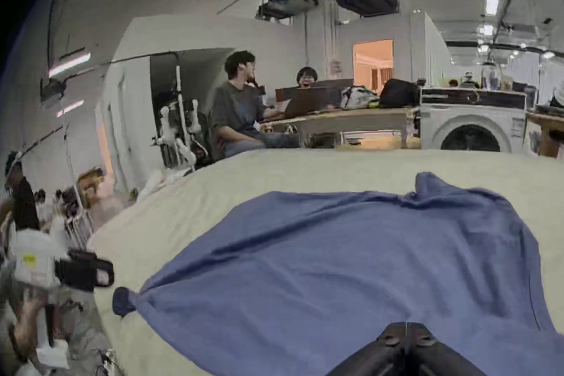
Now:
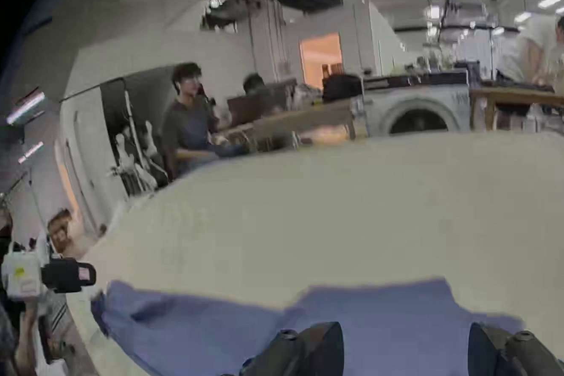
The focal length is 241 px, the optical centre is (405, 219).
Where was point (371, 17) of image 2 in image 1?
[426, 28]
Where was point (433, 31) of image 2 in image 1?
[484, 48]
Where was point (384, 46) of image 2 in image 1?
[436, 58]
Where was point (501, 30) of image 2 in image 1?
[551, 54]
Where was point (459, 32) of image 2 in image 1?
[510, 51]
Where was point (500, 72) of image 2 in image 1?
[555, 99]
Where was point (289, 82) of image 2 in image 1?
[346, 82]
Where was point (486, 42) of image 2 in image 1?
[535, 65]
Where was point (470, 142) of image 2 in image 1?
[529, 169]
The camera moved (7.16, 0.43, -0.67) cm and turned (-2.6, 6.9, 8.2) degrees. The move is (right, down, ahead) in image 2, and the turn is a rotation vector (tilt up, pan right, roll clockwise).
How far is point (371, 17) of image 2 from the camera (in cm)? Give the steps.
Match in image 1: (426, 28)
Lens distortion: too large to triangulate
Estimated depth ≈ 462.8 cm
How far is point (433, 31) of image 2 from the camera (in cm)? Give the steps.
Match in image 1: (484, 48)
Lens distortion: too large to triangulate
Estimated depth ≈ 616.5 cm
